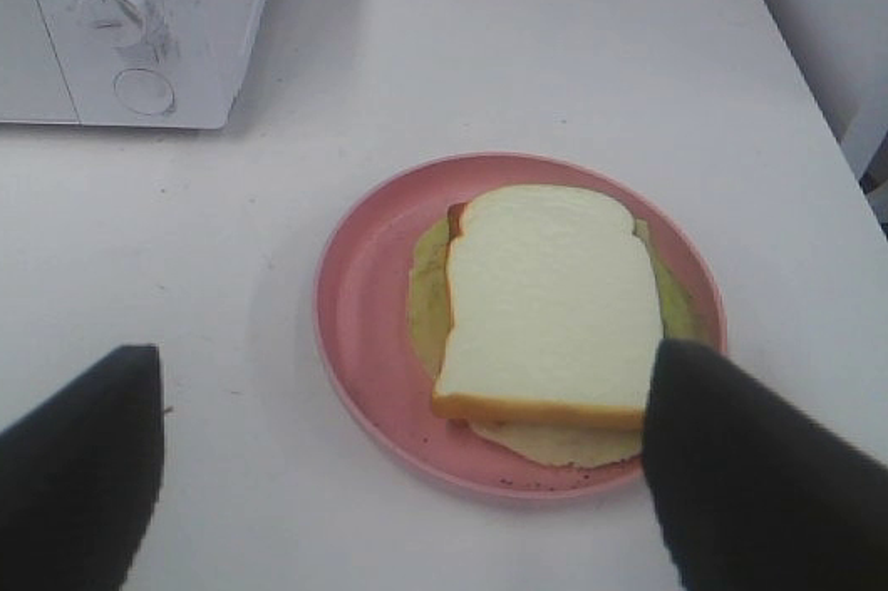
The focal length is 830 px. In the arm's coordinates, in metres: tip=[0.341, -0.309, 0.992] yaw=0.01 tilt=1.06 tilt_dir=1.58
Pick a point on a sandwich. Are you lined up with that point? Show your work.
Sandwich: at (548, 302)
Going straight down, the gripper lands: below the image
Error right in the image ≈ 0.078 m
Error up in the image ≈ 0.162 m
Image right, in the arm's axes = (cos(yaw), sin(yaw)) = (cos(0.01), sin(0.01)) = (1.000, 0.010)
Image up, in the arm's axes = (-sin(yaw), cos(yaw)) = (-0.010, 1.000)
Move = error right × image right + error up × image up = 0.078 × (1.000, 0.010) + 0.162 × (-0.010, 1.000) = (0.076, 0.163) m
New position = tip + move = (0.341, -0.309) + (0.076, 0.163) = (0.417, -0.146) m
Distance to move = √(0.076² + 0.163²) = 0.180 m
Lined up (within 0.02 m)? 0.180 ≥ 0.02, so no
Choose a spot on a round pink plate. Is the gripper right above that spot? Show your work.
Round pink plate: at (364, 318)
Going straight down, the gripper lands: below the image
Error right in the image ≈ -0.012 m
Error up in the image ≈ 0.179 m
Image right, in the arm's axes = (cos(yaw), sin(yaw)) = (cos(0.01), sin(0.01)) = (1.000, 0.010)
Image up, in the arm's axes = (-sin(yaw), cos(yaw)) = (-0.010, 1.000)
Move = error right × image right + error up × image up = -0.012 × (1.000, 0.010) + 0.179 × (-0.010, 1.000) = (-0.014, 0.179) m
New position = tip + move = (0.341, -0.309) + (-0.014, 0.179) = (0.327, -0.130) m
Distance to move = √((-0.014)² + 0.179²) = 0.180 m
Lined up (within 0.02 m)? 0.180 ≥ 0.02, so no
